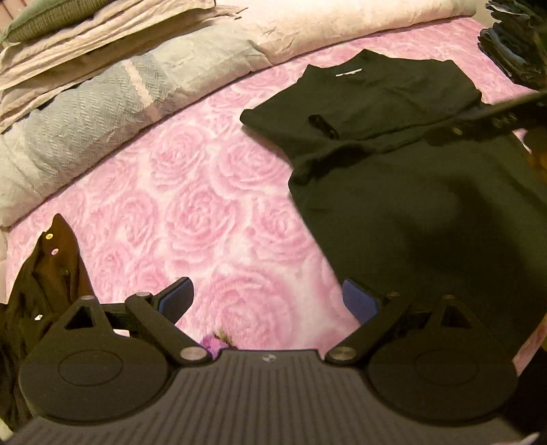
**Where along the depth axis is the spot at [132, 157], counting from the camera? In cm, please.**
44.1 cm

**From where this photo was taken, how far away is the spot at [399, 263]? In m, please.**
0.276 m

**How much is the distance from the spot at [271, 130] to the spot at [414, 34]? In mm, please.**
608 mm

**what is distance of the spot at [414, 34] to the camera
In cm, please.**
50.6 cm

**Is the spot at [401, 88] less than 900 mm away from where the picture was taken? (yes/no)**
yes

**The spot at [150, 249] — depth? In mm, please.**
344 mm

